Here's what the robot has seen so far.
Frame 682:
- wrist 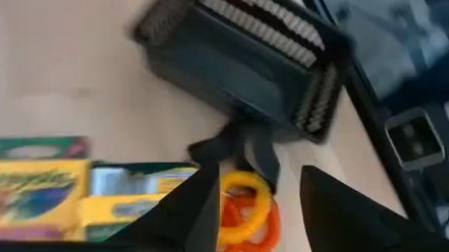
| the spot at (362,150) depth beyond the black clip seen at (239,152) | 7.3 centimeters. |
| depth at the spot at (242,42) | 32.4 centimeters. |
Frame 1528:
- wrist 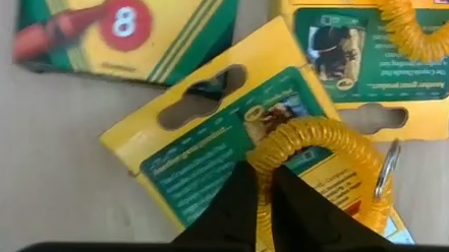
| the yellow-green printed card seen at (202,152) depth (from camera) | 11.1 centimeters. |
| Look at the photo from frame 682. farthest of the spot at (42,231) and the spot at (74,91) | The spot at (74,91). |
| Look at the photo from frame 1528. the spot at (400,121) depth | 12.7 centimeters. |
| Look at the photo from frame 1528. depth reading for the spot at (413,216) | 14.6 centimeters. |
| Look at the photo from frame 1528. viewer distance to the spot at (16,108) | 12.5 centimeters. |
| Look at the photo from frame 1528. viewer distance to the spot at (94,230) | 13.2 centimeters. |
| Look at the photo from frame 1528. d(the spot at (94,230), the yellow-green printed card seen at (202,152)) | 5.9 centimeters. |
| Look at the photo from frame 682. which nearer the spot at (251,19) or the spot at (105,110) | The spot at (105,110). |
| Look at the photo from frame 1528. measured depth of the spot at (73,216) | 13.1 centimeters. |
